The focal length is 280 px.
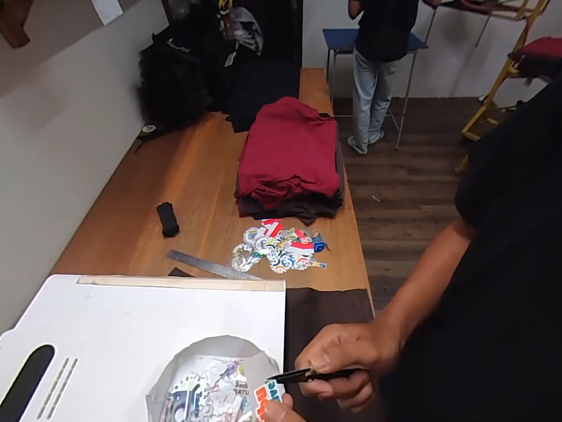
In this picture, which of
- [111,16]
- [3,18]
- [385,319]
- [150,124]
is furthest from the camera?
[150,124]

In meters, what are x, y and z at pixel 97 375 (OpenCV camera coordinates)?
(-0.308, 0.275, 0.493)

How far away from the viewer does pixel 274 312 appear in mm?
560

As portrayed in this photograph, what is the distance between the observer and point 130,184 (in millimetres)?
1006

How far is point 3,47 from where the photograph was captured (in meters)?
0.682

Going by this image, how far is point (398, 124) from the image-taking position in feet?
8.538

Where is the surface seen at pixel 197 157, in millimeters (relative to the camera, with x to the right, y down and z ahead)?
(-326, -213, 1084)

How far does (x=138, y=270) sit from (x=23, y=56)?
631 millimetres

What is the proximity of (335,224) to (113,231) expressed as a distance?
28.12 inches

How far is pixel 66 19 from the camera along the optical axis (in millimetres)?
625

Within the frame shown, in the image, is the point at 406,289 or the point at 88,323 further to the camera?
the point at 88,323

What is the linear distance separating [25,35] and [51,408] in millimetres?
841

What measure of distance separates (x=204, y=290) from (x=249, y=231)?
30.9cm

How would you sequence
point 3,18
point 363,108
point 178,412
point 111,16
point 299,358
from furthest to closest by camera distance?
point 363,108 > point 3,18 > point 111,16 > point 178,412 > point 299,358

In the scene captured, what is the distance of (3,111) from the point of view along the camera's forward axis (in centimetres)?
73.4

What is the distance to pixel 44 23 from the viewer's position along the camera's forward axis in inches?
25.99

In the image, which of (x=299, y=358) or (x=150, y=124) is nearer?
(x=299, y=358)

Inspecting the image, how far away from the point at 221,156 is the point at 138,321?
2.347ft

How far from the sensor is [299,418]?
0.754ft

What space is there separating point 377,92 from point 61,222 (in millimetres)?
2092

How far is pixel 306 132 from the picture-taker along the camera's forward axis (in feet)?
3.673

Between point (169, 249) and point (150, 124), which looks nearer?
point (169, 249)

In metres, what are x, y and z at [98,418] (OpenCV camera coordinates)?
(-0.282, 0.321, 0.458)
